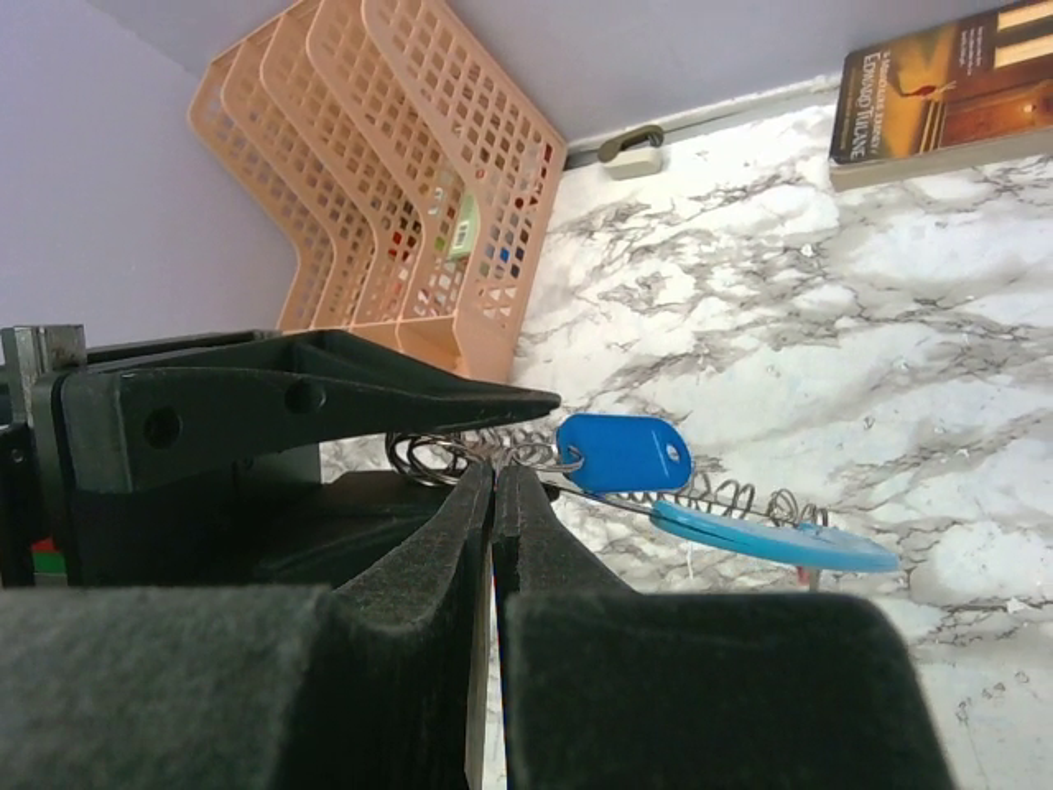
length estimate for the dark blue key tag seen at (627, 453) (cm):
3
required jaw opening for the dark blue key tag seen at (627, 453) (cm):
2
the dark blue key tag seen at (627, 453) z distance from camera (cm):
17
